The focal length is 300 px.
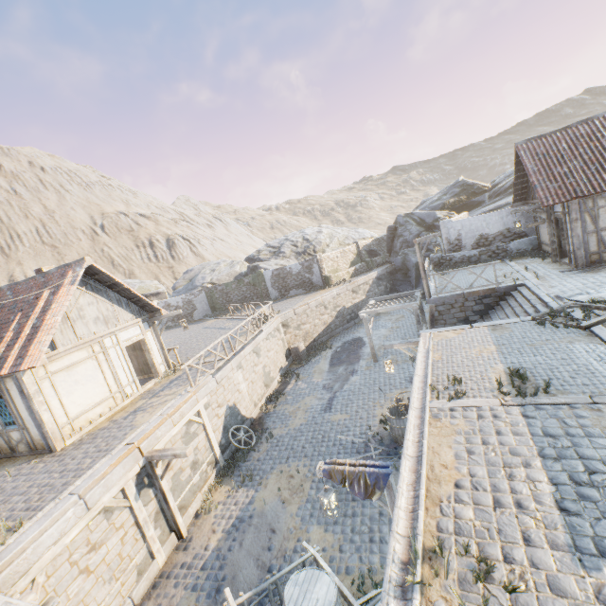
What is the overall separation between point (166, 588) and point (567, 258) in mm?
19800

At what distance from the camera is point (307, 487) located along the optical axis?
9867mm

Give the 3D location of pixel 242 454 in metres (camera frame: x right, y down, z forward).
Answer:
(-2.42, 6.12, 12.21)

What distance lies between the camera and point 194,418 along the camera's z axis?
1114cm

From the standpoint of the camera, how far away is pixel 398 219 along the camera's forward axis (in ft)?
106

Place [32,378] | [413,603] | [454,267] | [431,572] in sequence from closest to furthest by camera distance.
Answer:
1. [413,603]
2. [431,572]
3. [32,378]
4. [454,267]

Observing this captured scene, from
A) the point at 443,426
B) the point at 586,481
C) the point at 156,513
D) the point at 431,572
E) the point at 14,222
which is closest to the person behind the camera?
the point at 431,572

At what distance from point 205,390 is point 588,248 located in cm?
1671

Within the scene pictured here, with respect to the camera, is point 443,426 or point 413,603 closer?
point 413,603

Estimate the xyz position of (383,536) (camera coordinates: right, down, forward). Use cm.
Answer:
(201, 586, 761)

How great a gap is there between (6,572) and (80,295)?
28.6ft

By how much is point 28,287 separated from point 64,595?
10.5m

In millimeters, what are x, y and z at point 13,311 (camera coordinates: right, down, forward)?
(-10927, 304, 11445)

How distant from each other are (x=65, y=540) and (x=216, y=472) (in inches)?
215

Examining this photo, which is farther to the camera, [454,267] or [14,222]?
[14,222]

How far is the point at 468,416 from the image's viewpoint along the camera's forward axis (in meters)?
6.08

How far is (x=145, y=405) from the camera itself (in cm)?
1184

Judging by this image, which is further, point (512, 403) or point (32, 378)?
point (32, 378)

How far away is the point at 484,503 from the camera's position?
427 cm

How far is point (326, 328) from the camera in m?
24.1

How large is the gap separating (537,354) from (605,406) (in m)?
2.37

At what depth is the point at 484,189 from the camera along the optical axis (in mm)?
33406

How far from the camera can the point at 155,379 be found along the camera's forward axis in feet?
47.5
